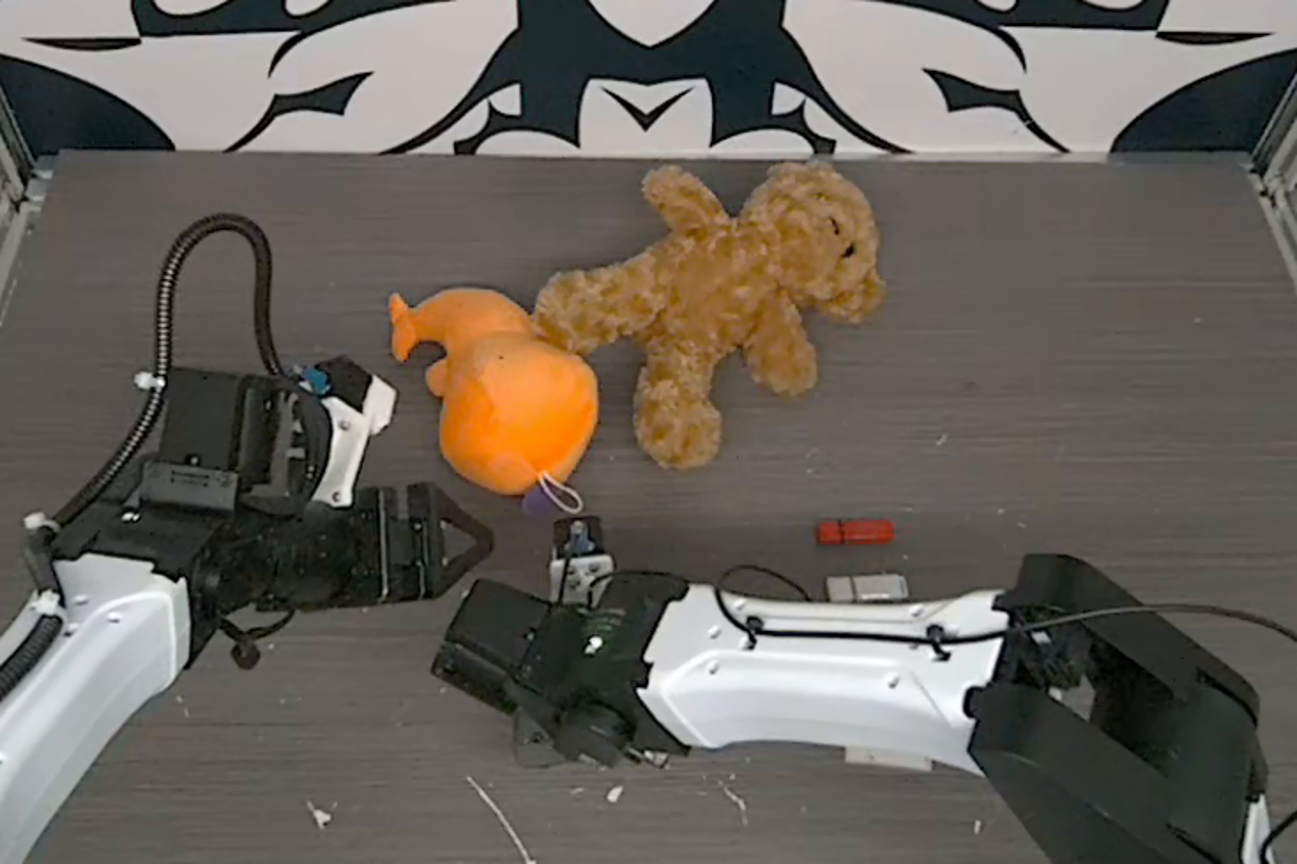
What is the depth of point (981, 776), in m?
0.49
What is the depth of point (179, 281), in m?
0.70
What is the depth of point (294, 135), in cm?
123.7
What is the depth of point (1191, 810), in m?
0.51
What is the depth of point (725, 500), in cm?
100.3
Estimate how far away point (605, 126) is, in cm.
123.4
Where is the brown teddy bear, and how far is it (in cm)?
(753, 274), 106.1 cm
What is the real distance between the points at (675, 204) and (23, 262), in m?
0.59
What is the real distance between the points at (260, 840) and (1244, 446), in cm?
77.8
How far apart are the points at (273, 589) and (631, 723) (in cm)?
21.5
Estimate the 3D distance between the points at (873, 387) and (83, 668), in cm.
70.4
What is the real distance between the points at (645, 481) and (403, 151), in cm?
43.4
